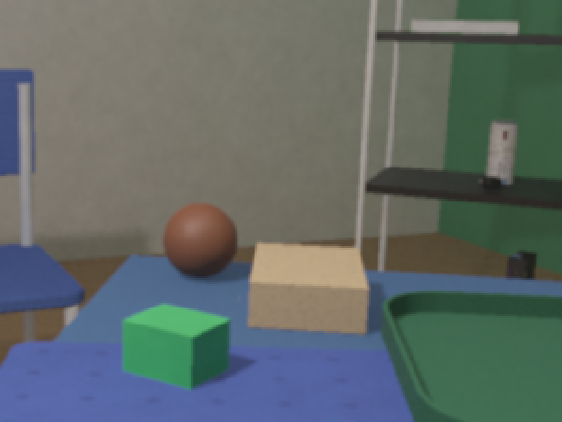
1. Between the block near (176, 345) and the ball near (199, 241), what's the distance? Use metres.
0.193 metres
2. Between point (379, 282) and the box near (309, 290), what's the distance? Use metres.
0.140 metres
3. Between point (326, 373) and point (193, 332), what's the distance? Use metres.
0.083 metres
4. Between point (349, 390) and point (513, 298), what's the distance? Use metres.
0.183 metres
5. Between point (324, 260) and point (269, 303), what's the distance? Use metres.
0.073 metres
